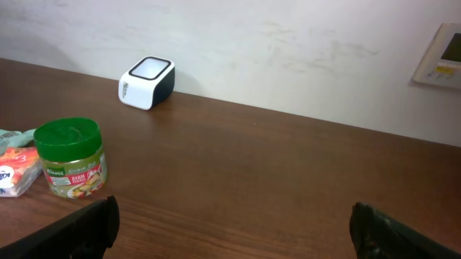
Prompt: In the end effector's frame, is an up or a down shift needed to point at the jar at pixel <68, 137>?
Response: You'd move down.

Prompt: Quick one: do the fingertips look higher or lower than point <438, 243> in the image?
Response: In the image, the fingertips appear higher than point <438, 243>.

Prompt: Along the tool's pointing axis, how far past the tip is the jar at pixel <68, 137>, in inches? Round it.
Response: The jar at pixel <68, 137>: 7 inches.

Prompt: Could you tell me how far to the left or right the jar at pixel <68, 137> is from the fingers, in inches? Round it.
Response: That's 7 inches left.

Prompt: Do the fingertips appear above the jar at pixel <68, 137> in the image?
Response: No.

